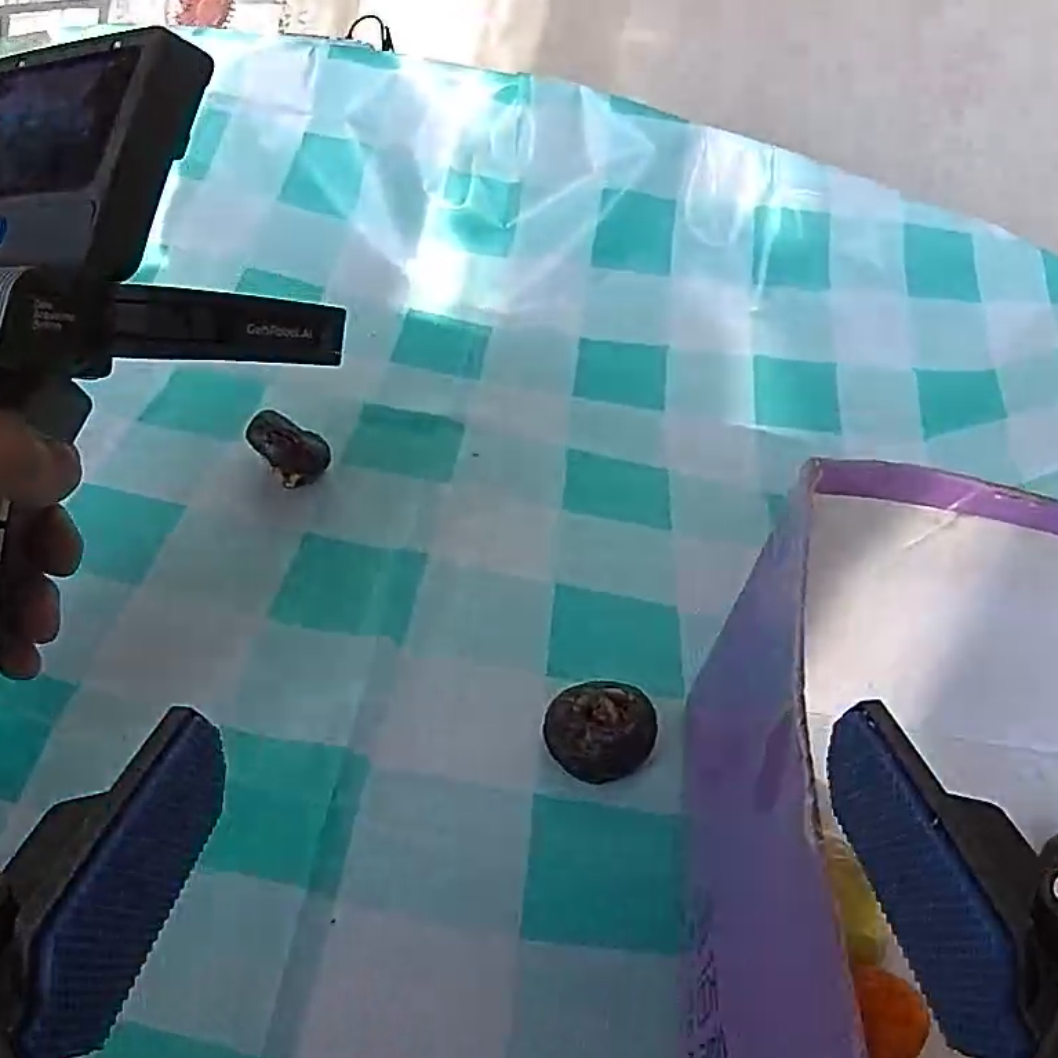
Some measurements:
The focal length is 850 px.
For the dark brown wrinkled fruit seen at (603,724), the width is 4.0 cm.
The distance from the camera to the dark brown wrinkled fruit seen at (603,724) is 28.6 cm.
